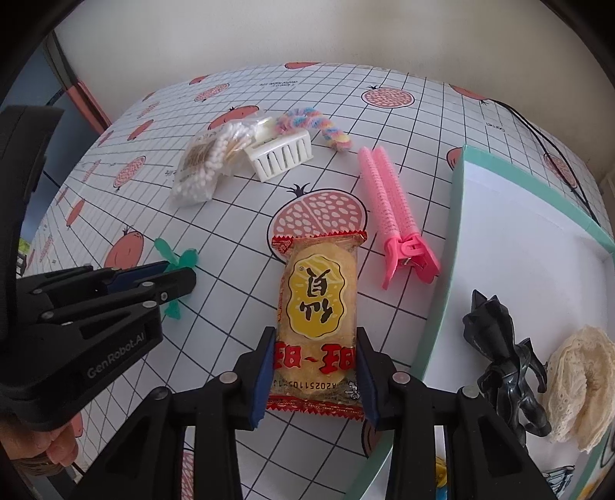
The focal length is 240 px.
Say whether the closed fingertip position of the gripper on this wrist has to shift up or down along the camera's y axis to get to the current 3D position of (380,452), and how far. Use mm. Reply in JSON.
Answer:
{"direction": "down", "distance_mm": 51}

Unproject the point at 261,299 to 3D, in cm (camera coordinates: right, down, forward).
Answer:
(-3.1, 1.8, 14.8)

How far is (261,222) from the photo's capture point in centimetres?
17.2

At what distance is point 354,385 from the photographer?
0.325ft

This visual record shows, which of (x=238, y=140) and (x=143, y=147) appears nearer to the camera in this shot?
(x=238, y=140)

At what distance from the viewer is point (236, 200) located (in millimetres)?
186

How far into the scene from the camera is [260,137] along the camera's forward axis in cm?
17.7

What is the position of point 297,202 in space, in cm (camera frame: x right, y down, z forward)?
(-1.0, -5.2, 17.4)

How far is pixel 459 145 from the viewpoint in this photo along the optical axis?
0.179 meters

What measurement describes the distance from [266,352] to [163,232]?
6.56 inches

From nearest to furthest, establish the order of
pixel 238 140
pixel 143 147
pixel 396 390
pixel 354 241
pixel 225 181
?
pixel 396 390 < pixel 354 241 < pixel 238 140 < pixel 225 181 < pixel 143 147

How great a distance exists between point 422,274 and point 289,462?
138 millimetres

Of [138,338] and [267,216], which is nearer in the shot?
[138,338]

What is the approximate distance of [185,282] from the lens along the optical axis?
144 millimetres

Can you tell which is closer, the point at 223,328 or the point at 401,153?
the point at 223,328

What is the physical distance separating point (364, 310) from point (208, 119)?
1.077 ft

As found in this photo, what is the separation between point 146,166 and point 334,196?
0.278 meters

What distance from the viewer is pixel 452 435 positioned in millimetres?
56

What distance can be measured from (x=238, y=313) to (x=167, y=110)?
0.480 metres

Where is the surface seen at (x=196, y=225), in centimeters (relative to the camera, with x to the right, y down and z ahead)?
(-9.7, -3.9, 18.3)

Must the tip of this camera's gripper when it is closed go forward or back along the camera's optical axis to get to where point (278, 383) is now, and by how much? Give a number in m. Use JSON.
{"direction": "back", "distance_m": 0.026}

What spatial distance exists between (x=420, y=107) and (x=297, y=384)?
0.305 metres

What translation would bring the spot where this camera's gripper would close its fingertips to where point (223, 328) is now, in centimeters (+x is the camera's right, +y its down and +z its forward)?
(-5.8, 0.1, 1.5)

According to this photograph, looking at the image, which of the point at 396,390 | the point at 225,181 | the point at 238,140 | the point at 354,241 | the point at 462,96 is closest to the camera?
the point at 396,390

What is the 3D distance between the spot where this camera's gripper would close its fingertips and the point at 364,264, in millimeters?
55

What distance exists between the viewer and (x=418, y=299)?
0.434ft

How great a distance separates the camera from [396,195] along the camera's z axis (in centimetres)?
13.6
